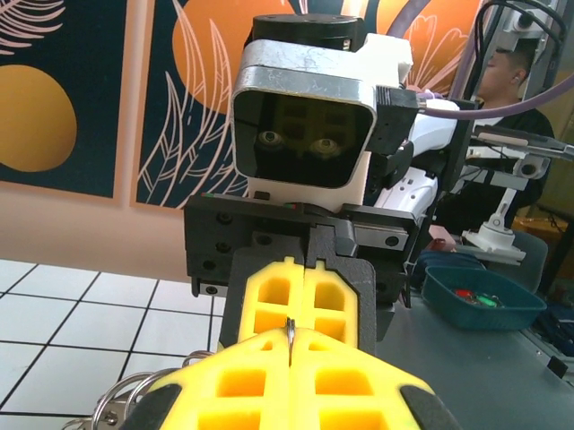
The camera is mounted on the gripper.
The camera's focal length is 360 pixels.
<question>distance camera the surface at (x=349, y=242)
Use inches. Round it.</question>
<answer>About 6 in</answer>
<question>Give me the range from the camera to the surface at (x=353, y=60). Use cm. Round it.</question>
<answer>About 11 cm</answer>
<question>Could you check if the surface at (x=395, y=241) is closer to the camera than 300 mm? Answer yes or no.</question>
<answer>Yes</answer>
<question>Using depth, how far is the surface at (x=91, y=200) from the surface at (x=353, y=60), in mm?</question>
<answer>About 673 mm</answer>
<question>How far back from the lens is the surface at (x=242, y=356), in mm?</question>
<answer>About 75 mm</answer>
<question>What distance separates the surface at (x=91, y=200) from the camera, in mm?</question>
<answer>About 659 mm</answer>
